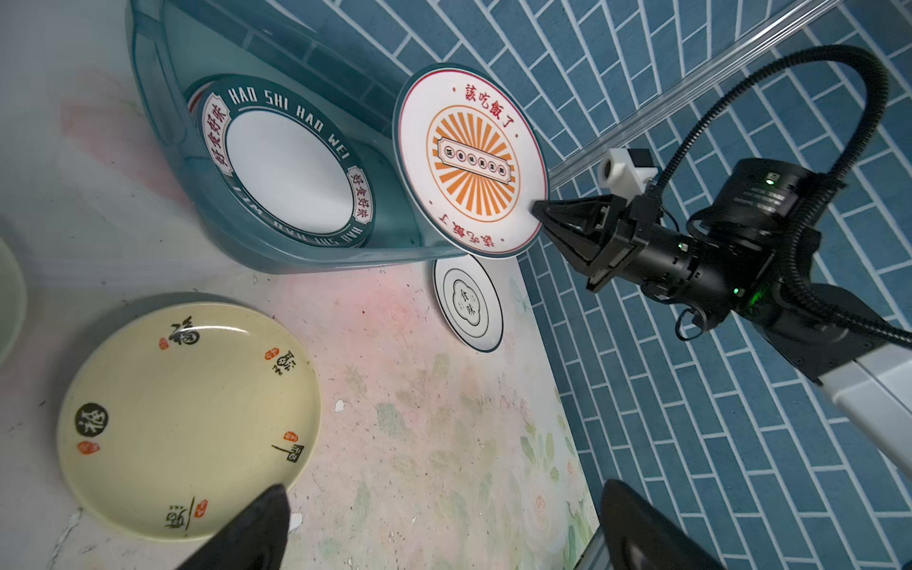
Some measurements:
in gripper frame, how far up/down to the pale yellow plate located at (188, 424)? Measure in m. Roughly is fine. 0.08m down
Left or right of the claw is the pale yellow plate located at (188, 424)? left
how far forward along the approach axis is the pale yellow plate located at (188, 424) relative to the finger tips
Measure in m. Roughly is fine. 0.10m
